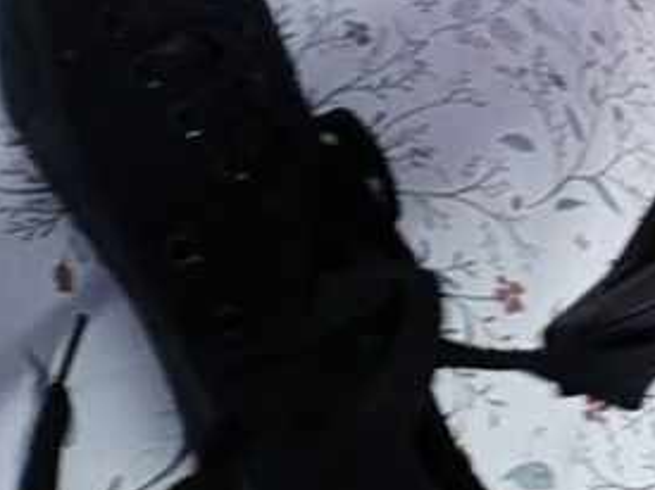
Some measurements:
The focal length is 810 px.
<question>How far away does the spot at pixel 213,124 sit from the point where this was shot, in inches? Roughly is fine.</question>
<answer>8 in</answer>
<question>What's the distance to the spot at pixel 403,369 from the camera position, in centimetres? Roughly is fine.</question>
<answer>18 cm</answer>
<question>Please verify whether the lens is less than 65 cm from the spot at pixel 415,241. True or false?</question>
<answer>true</answer>
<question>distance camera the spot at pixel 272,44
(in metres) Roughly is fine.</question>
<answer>0.24 m</answer>
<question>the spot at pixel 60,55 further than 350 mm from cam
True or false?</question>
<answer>false</answer>
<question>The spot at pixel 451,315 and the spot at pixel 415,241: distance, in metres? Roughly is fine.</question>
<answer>0.03 m</answer>
